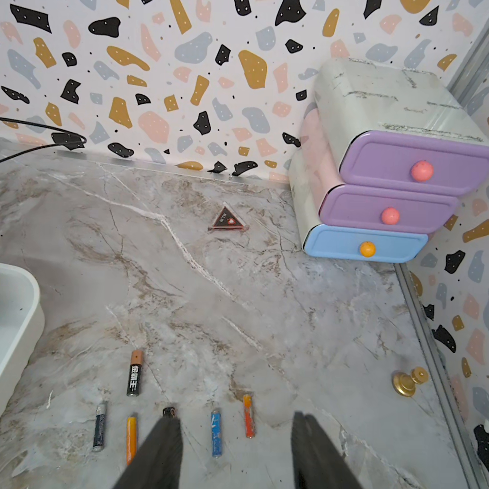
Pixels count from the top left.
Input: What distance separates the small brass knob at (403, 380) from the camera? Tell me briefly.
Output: Maybe 41.8cm.
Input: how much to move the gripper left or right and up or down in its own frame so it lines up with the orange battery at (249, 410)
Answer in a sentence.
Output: Aligning the claw with the orange battery at (249, 410) in the end effector's frame takes 1.1cm right and 23.6cm down.
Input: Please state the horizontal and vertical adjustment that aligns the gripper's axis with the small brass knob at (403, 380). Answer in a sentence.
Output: To center the small brass knob at (403, 380) on the tool axis, the gripper moves 21.5cm right and 24.2cm down.
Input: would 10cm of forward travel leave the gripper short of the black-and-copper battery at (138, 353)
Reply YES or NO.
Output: YES
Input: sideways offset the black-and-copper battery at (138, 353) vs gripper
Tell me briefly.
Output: 12.4cm left to line up with the black-and-copper battery at (138, 353).
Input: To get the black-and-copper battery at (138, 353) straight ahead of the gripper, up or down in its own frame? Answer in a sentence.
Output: To aim directly at the black-and-copper battery at (138, 353), the end effector must shift, in its own frame, down.
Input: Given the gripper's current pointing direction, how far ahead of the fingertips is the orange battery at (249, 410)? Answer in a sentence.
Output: The orange battery at (249, 410) is 19.4cm ahead.
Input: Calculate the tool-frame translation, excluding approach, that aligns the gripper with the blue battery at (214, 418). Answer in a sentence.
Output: To center the blue battery at (214, 418) on the tool axis, the gripper moves 2.9cm left and 23.5cm down.
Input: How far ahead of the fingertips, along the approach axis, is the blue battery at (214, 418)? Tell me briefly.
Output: Looks like 18.3cm.
